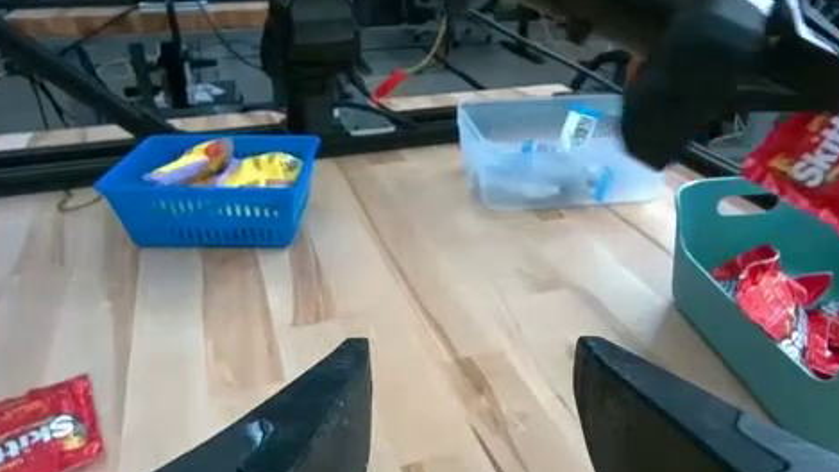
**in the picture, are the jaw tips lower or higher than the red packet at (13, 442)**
higher

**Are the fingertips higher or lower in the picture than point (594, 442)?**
higher

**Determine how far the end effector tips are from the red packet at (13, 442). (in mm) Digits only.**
288

